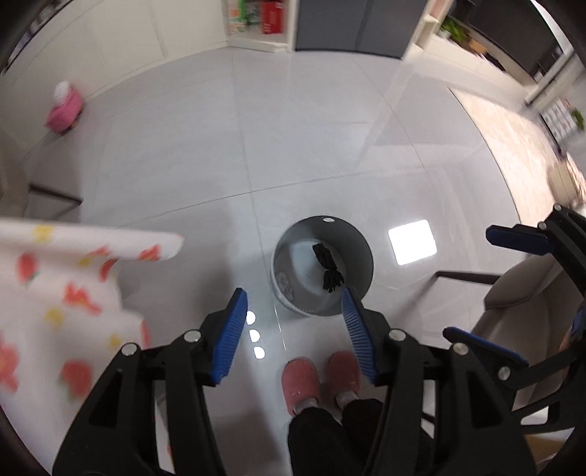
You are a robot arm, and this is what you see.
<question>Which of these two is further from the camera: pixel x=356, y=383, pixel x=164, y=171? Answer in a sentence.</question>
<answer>Ranking pixel x=356, y=383 and pixel x=164, y=171 by depth, the farther comes out as pixel x=164, y=171.</answer>
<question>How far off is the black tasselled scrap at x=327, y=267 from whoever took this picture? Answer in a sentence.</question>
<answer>The black tasselled scrap at x=327, y=267 has a depth from the camera of 68.3 cm.</answer>
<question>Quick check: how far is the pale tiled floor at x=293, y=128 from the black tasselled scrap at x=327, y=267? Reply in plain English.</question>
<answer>Straight-line distance, the pale tiled floor at x=293, y=128 to the black tasselled scrap at x=327, y=267: 58.8 cm.</answer>
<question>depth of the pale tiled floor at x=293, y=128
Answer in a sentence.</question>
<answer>The pale tiled floor at x=293, y=128 has a depth from the camera of 86.6 cm.</answer>
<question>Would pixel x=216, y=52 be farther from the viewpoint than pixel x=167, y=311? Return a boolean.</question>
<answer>True</answer>
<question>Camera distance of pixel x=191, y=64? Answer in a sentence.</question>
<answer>Pixel x=191, y=64 appears at a camera distance of 97.9 cm.</answer>
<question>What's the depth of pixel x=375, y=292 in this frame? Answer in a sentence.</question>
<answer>Along the camera's viewing axis, pixel x=375, y=292 is 72.0 cm out.</answer>
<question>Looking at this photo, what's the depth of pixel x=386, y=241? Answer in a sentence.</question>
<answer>The distance from the camera to pixel x=386, y=241 is 76.7 cm.</answer>
